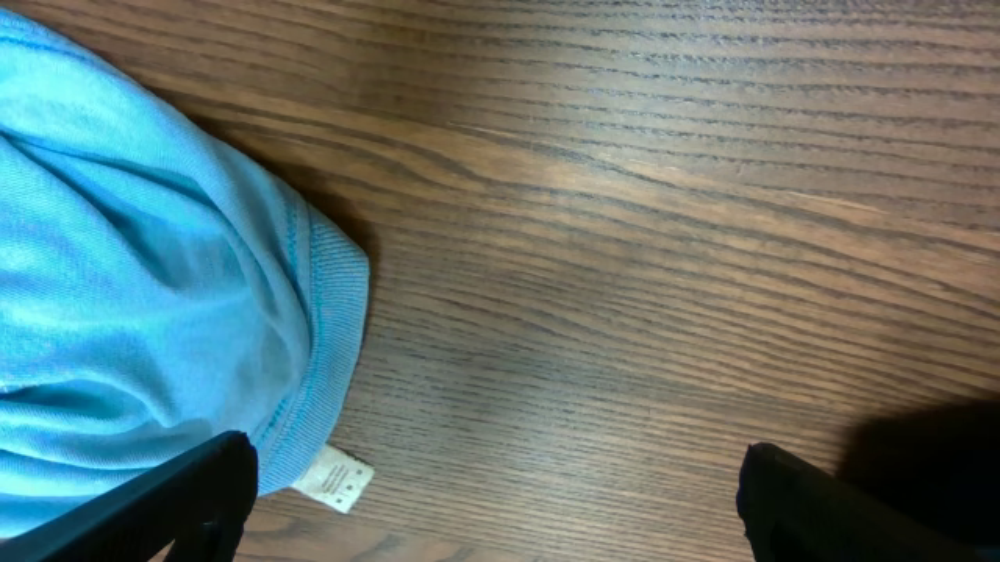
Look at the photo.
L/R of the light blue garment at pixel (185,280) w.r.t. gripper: left
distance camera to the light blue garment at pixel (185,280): 16 cm
